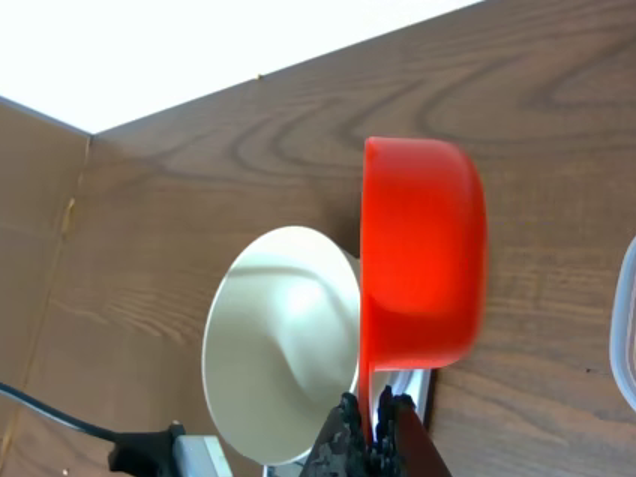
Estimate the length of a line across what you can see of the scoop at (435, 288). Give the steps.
Real size ≈ 2.5 cm
Opposite edges: (361, 287), (484, 289)
Size in the image = sqrt((484 - 361)^2 + (289 - 287)^2) = 123 px
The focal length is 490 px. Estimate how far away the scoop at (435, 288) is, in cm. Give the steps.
Depth = focal length * real size / size in the image = 490 * 2.5 / 123 = 10.0 cm
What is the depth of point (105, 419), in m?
0.688
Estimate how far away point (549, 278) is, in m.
0.335
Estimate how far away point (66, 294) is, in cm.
87.9
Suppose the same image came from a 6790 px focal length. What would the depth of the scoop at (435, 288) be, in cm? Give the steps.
Depth = focal length * real size / size in the image = 6790 * 2.5 / 123 = 138.0 cm
